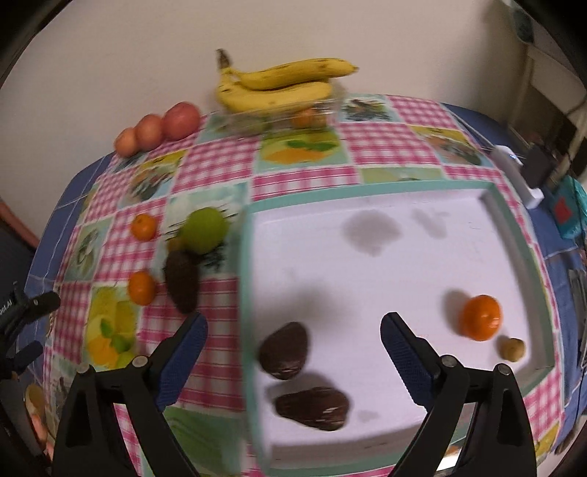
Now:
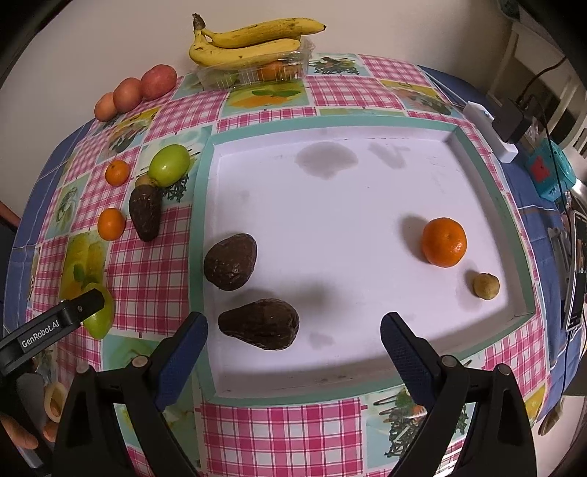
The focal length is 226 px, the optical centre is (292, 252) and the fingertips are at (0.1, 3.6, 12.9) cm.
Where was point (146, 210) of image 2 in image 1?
[183, 281]
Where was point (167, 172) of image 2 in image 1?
[202, 240]
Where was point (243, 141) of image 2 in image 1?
[285, 209]
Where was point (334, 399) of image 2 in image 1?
[376, 467]
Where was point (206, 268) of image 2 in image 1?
[262, 360]
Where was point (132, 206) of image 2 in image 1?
[168, 275]
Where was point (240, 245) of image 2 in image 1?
[296, 341]
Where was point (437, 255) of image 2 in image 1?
[476, 332]
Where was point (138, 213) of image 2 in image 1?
[174, 283]
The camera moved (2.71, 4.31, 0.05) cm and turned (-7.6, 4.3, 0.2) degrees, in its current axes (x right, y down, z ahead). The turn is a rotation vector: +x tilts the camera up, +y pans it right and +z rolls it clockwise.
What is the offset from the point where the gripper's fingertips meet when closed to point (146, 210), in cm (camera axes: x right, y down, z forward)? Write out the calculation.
Same point in image 1: (183, 281)
Lens distortion: too large to triangulate
Estimated depth ≈ 17.5 cm
Right of the camera ≈ -13.6 cm
Down from the camera ≈ -3.9 cm
Offset = (right, down, depth) − fingertips = (-13.6, -3.9, 17.5) − (0.1, 3.6, 12.9) = (-13.7, -7.5, 4.6) cm
Between the fingers? no
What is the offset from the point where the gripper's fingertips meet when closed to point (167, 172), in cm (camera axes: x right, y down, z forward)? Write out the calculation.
Same point in image 1: (202, 240)
Lens distortion: too large to triangulate
Estimated depth ≈ 18.8 cm
Right of the camera ≈ -12.4 cm
Down from the camera ≈ -7.9 cm
Offset = (right, down, depth) − fingertips = (-12.4, -7.9, 18.8) − (0.1, 3.6, 12.9) = (-12.5, -11.5, 5.9) cm
Between the fingers? no
